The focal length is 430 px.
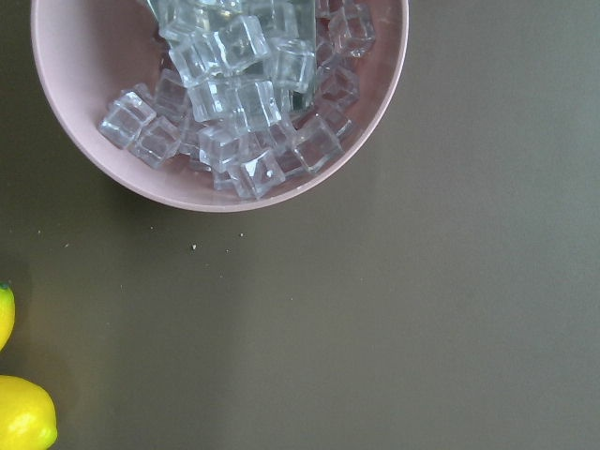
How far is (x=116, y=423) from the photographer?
13.43 inches

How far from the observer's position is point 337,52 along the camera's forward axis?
0.273 m

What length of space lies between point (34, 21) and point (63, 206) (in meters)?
0.147

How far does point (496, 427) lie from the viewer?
33.2cm

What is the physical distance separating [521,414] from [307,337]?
0.574 feet

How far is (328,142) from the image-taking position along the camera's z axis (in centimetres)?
24.9

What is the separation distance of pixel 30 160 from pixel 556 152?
1.309 ft

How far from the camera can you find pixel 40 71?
23.1 centimetres

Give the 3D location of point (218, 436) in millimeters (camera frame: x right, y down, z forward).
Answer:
(-64, 167, 339)

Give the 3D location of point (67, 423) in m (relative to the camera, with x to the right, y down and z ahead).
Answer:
(-0.185, 0.158, 0.342)

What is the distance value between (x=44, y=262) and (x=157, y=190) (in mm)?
159

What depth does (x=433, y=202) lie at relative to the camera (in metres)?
0.326

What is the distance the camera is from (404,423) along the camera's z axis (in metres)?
0.334

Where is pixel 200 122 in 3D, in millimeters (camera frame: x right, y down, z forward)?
(-59, -59, 251)

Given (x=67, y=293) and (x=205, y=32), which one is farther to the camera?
(x=67, y=293)

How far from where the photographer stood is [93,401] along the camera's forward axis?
1.118 ft

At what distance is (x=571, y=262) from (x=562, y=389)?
9.8 centimetres

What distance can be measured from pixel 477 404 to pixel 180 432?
0.760ft

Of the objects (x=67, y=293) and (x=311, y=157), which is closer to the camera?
(x=311, y=157)

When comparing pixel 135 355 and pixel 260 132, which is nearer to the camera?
pixel 260 132

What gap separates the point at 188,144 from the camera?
27.4 centimetres
